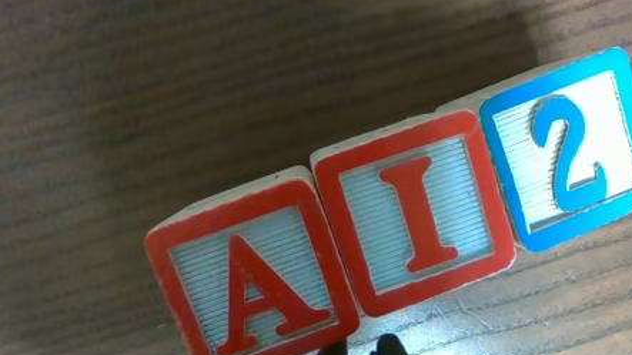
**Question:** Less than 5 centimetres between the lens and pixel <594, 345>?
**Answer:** No

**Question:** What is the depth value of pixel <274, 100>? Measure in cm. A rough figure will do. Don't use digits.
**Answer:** Eleven centimetres

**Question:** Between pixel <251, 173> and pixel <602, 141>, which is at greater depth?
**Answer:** Pixel <251, 173>

